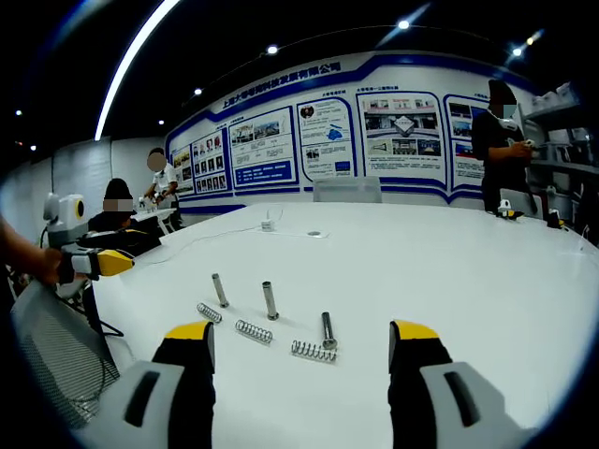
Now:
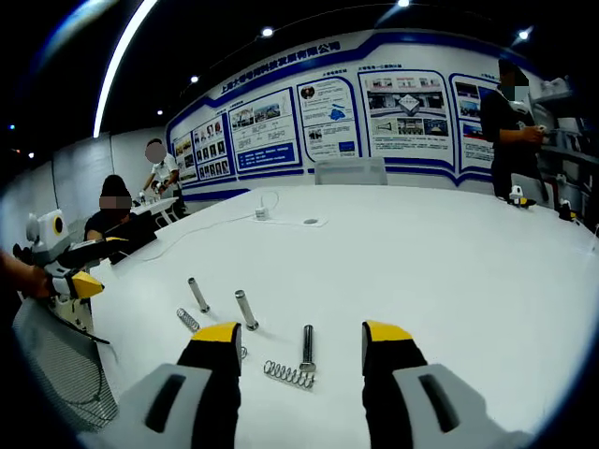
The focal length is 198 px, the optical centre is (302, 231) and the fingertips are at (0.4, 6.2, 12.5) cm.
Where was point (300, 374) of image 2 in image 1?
[324, 351]
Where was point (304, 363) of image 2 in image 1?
[328, 340]
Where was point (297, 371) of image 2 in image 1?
[321, 348]
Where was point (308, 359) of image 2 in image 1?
[329, 338]
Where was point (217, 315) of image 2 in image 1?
[236, 309]
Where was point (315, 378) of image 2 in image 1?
[337, 353]
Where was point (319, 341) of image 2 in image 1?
[336, 326]
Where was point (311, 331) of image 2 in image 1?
[328, 317]
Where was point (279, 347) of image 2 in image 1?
[301, 332]
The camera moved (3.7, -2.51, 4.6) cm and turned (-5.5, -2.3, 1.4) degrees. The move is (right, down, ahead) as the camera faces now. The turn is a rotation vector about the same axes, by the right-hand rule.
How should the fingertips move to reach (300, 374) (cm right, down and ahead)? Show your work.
In image 1: (324, 351)
Lens distortion: too large to triangulate
Depth: about 15.9 cm
Right of the camera: about -0.2 cm
Down from the camera: about 14.2 cm
Offset = (right, down, depth) - fingertips = (-0.2, 14.2, 15.9) - (0.4, 6.2, 12.5) = (-0.6, 8.0, 3.4) cm
Between the fingers? no
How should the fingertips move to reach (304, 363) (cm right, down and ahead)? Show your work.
In image 1: (328, 340)
Lens distortion: too large to triangulate
Depth: about 15.8 cm
Right of the camera: about 0.2 cm
Down from the camera: about 12.5 cm
Offset = (right, down, depth) - fingertips = (0.2, 12.5, 15.8) - (0.4, 6.2, 12.5) = (-0.2, 6.3, 3.3) cm
Between the fingers? no
